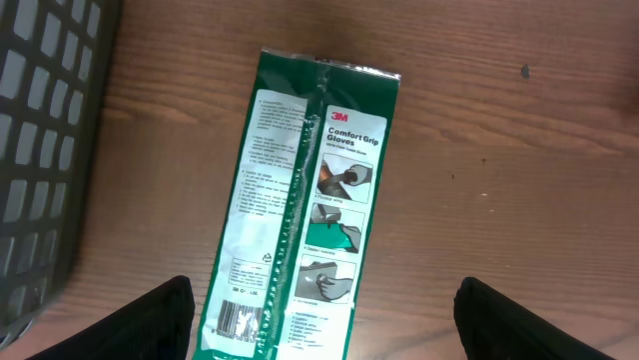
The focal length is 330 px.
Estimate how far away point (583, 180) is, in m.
0.347
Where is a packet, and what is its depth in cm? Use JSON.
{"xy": [278, 315], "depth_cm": 30.0}
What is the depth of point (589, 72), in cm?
35.7
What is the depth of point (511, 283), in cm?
33.1
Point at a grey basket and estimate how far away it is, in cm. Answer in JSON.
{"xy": [56, 31], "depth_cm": 21.6}
